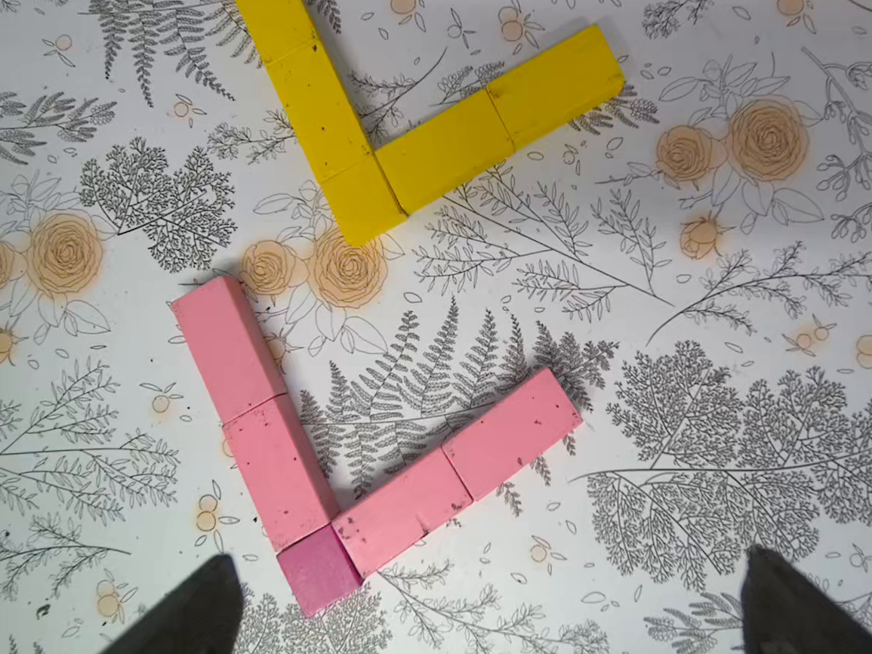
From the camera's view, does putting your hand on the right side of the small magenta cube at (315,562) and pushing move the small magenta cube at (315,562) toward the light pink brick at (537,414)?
no
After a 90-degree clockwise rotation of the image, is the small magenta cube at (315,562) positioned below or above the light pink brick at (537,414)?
above
